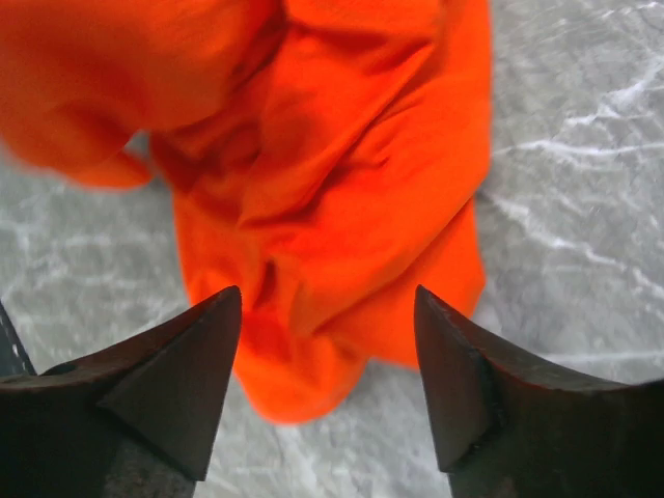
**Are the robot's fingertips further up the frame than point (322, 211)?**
no

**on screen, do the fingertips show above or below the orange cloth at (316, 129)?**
below

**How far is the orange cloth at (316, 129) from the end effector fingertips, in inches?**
2.6

